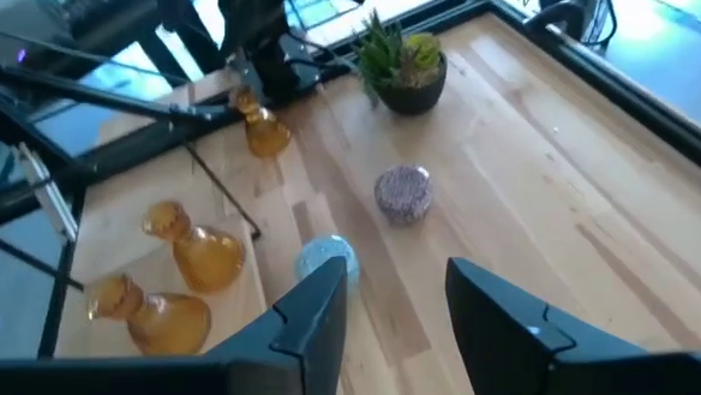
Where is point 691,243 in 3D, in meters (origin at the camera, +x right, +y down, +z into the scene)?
(0.309, 0.041, 0.334)

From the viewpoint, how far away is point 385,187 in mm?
421

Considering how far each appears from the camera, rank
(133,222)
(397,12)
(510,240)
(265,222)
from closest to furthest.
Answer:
(510,240) → (265,222) → (133,222) → (397,12)

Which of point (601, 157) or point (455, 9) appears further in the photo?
point (455, 9)

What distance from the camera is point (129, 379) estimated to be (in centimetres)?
3.4

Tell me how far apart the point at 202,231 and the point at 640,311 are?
15.86 inches

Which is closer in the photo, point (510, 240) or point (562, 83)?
point (510, 240)

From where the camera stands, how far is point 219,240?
397mm

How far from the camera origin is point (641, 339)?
302mm

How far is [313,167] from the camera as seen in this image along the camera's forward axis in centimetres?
53.1

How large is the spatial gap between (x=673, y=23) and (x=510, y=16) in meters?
1.77

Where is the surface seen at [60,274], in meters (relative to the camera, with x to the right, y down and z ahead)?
(-0.396, 0.105, 0.540)

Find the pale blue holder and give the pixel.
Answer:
(325,255)

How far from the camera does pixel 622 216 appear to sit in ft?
1.21

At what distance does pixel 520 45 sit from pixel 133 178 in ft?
2.08

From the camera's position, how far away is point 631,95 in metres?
0.43

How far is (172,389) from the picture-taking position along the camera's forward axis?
34 mm

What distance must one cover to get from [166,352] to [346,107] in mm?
399
